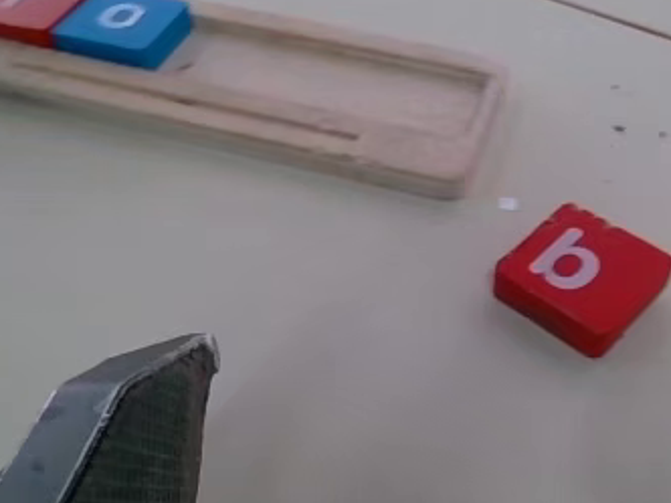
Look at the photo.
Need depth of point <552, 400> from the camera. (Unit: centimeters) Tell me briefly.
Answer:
Relative to the camera, point <552, 400> sits at a depth of 16.9 centimeters.
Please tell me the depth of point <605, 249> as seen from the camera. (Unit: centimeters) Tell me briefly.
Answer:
The distance from the camera to point <605, 249> is 18.5 centimeters.
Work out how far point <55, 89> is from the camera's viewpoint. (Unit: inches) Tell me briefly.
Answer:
The z-distance from the camera to point <55, 89> is 9.7 inches.
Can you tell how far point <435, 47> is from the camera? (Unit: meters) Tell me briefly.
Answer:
Along the camera's viewing axis, point <435, 47> is 0.263 meters out.
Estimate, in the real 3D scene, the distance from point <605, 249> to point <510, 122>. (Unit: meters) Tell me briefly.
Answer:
The estimated distance from point <510, 122> to point <605, 249> is 0.072 meters.
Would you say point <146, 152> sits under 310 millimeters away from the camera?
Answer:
yep
